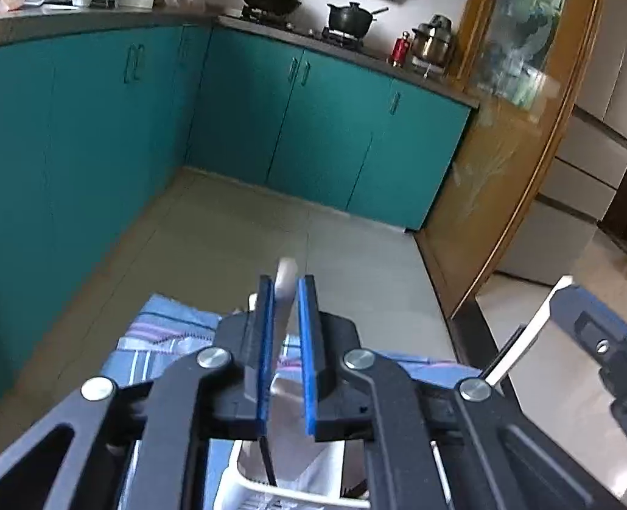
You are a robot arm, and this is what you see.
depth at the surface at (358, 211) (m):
1.91
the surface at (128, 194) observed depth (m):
1.14
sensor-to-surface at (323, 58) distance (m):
1.47
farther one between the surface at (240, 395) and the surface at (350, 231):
surface at (350, 231)
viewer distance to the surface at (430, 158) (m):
1.73
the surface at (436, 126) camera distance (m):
1.64
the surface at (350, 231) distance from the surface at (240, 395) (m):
1.77
